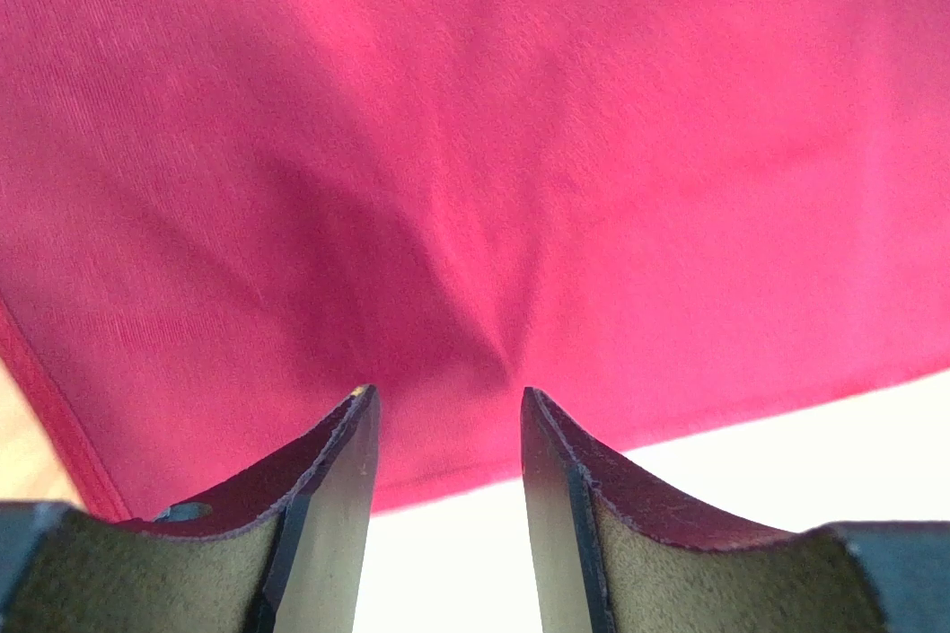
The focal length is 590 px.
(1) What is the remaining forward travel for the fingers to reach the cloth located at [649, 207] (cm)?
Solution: 4.7 cm forward.
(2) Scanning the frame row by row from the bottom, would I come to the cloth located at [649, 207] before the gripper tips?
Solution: No.
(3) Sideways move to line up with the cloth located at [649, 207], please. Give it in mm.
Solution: 54 mm right, approximately.
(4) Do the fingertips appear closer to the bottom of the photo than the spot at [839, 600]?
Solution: No.
